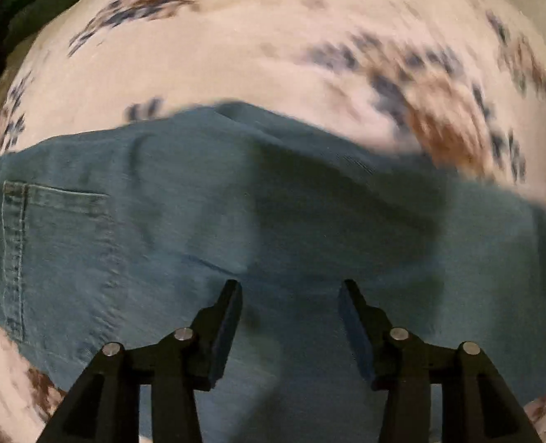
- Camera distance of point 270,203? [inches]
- 5.9 in
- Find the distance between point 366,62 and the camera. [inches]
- 6.8 in
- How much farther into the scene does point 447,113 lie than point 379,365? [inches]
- 4.0 in
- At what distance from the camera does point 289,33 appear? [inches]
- 7.1 in
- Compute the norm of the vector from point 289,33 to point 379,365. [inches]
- 9.5 in
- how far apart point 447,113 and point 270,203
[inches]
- 6.7 in
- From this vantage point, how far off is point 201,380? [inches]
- 2.5 in
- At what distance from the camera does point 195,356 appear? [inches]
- 2.8 in
